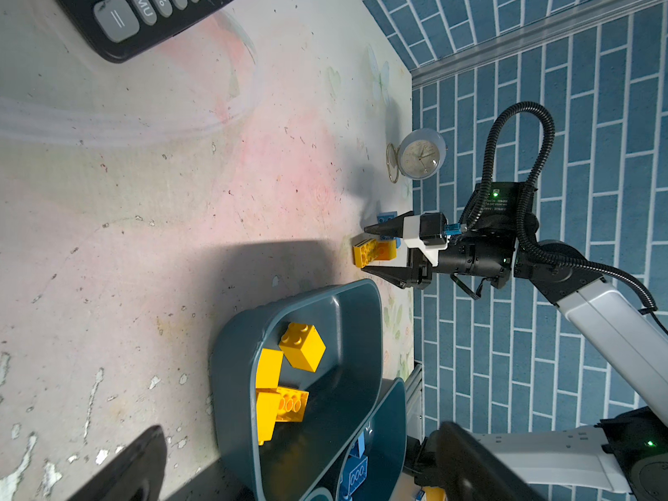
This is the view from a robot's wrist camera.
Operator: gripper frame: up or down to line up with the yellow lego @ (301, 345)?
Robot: down
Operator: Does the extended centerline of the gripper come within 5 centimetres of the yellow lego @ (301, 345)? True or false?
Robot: False.
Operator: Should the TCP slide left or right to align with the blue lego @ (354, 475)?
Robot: right
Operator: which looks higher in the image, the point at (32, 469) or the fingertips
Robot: The fingertips.
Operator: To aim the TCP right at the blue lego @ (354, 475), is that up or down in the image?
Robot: down
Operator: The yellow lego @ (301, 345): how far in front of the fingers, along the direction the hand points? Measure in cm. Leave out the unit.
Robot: 17.2
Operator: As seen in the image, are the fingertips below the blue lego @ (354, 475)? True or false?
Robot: False.
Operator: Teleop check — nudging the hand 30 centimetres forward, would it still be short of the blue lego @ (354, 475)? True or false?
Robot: False.
